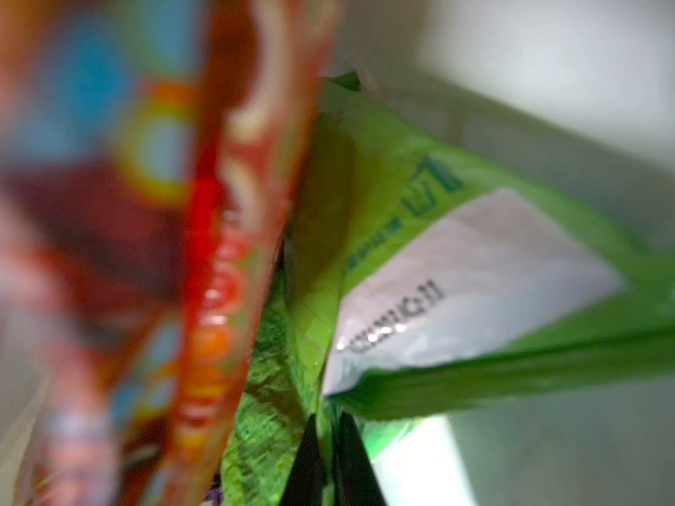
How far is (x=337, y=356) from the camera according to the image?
97 mm

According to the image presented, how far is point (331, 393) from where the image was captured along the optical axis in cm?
9.3

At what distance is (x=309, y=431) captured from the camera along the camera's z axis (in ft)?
0.267

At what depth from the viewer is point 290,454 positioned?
0.552 feet

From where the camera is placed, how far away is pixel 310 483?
0.064 meters

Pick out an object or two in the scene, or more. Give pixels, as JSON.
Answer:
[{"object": "red bag", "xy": [222, 262]}, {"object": "green packet", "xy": [441, 283]}]

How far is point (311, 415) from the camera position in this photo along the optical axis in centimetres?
8.8
